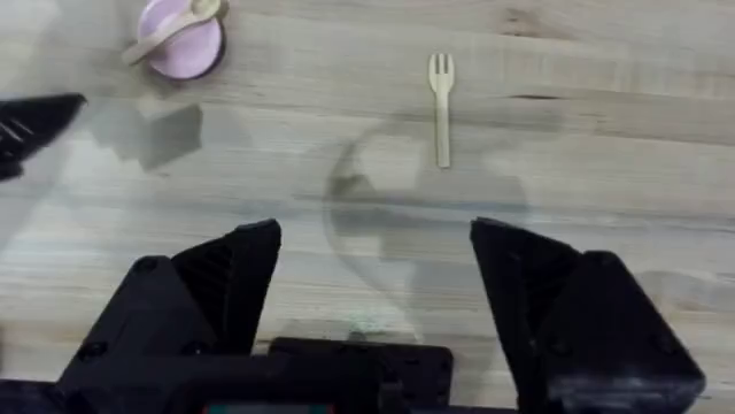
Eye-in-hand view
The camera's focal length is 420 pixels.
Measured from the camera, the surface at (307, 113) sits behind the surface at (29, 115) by 7.0 inches.
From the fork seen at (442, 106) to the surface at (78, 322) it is 17.7 inches.
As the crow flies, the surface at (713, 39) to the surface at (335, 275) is 17.9 inches.
